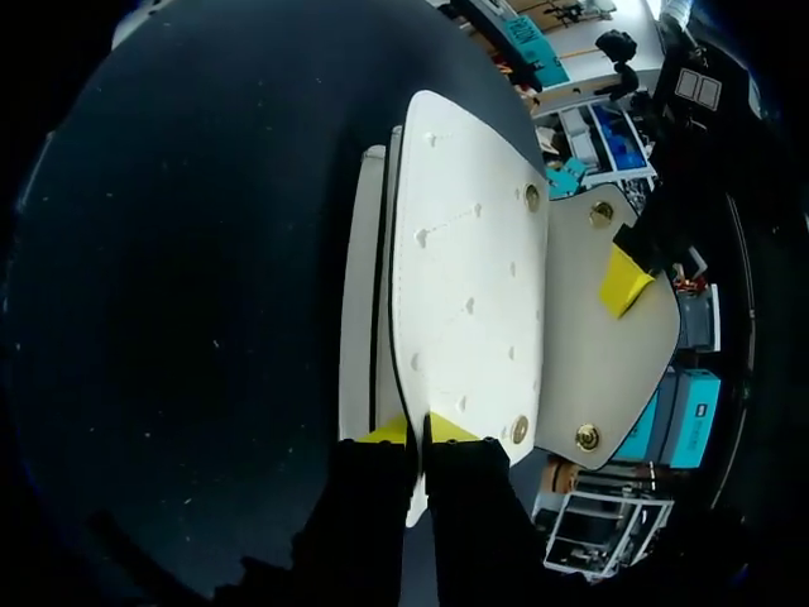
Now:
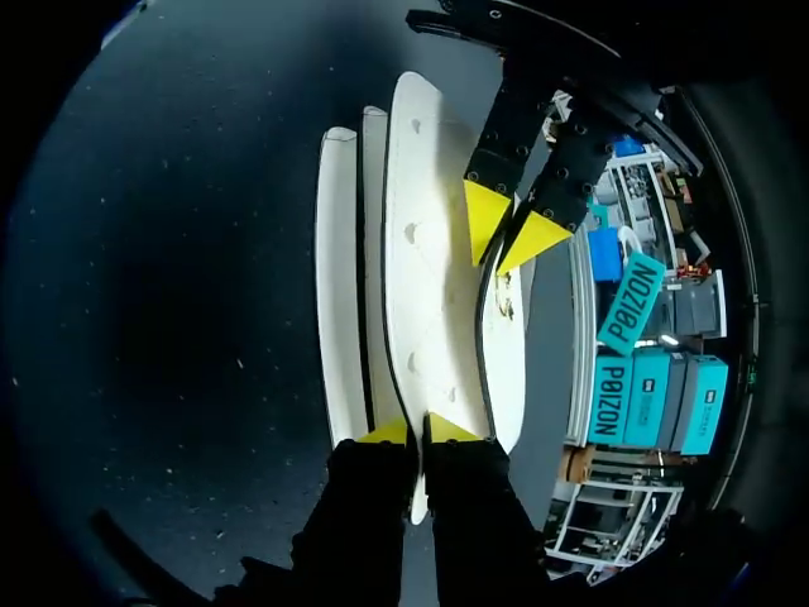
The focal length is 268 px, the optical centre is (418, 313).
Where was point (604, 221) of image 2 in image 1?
hidden
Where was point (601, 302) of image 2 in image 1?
hidden
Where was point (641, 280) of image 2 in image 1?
hidden
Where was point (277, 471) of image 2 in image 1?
[243, 445]
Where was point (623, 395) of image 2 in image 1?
hidden
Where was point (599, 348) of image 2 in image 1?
hidden
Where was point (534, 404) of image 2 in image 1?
hidden
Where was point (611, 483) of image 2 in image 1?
[599, 495]
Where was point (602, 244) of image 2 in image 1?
hidden
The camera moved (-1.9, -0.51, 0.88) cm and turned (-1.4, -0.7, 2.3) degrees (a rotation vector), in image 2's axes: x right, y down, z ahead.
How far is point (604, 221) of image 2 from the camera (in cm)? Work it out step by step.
Same point in image 1: hidden, so can't triangulate
Depth by eye ~ 151.6 cm
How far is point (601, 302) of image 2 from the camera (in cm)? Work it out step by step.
Same point in image 1: hidden, so can't triangulate
Depth by eye ~ 83.0 cm
